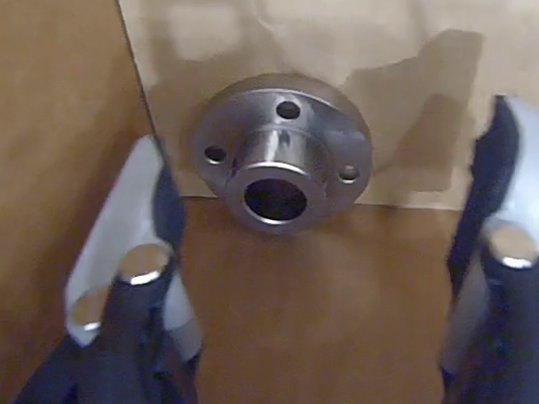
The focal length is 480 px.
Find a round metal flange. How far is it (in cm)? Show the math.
Position in the image: (282, 165)
Endpoints: (248, 79), (317, 221)
Size in pixels = sqrt((317 - 248)^2 + (221 - 79)^2) = 158 px
Physical size: about 5.0 cm
Depth = focal length * physical size / size in pixels = 480 * 5.0 / 158 = 15.2 cm
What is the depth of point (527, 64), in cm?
14.0
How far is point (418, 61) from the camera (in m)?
0.141
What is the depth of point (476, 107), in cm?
15.1
